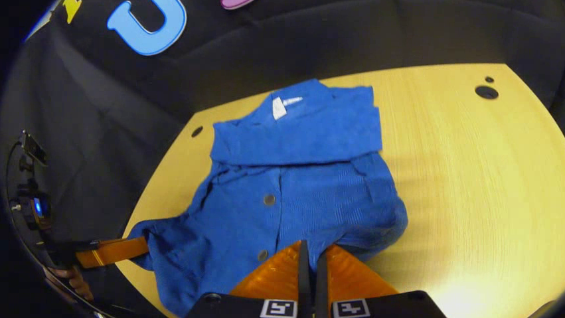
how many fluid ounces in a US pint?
16 US fl oz
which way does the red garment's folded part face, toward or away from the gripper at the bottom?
The garment is blue, not red.
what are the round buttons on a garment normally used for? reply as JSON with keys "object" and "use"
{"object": "buttons", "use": "fastening the garment closed"}
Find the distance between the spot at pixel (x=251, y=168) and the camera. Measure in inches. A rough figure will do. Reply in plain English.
From where the picture was taken, the spot at pixel (x=251, y=168) is about 15 in away.
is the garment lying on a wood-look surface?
Yes, it's lying on a light wood-look tabletop.
